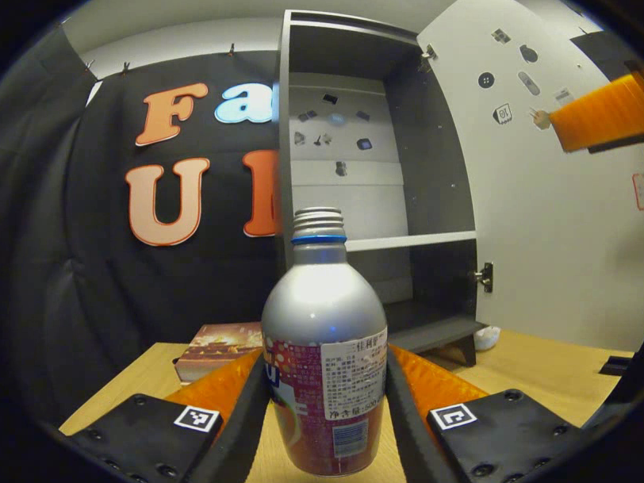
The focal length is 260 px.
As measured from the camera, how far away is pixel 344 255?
0.125 meters

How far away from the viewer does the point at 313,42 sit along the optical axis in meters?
0.476

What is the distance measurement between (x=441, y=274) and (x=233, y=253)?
0.593 meters

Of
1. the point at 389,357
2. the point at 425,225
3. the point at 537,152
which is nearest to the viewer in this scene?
the point at 389,357

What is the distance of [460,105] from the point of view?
15.77 inches

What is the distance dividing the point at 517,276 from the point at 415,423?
1.276ft

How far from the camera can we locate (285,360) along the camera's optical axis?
0.329ft

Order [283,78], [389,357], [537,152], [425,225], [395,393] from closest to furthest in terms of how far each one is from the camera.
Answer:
1. [395,393]
2. [389,357]
3. [537,152]
4. [283,78]
5. [425,225]

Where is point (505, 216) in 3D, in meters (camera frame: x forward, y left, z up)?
(0.351, -0.309, 0.047)

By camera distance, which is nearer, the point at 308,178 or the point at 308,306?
the point at 308,306

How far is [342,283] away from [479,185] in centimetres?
43.4

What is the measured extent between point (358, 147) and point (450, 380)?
2.327ft

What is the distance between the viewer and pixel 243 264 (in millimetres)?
769

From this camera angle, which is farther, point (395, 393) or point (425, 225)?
point (425, 225)

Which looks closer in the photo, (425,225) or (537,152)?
(537,152)

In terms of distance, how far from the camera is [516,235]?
1.079 ft

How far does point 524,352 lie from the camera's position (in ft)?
1.351

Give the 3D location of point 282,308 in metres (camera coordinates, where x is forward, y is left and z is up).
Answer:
(0.108, 0.017, -0.033)

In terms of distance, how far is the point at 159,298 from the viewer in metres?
0.726

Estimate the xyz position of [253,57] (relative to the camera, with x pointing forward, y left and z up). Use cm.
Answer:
(83.5, 32.0, 93.2)

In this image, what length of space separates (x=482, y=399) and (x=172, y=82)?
1.285 meters

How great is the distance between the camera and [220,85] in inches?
31.25

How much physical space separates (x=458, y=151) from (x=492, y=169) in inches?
4.52
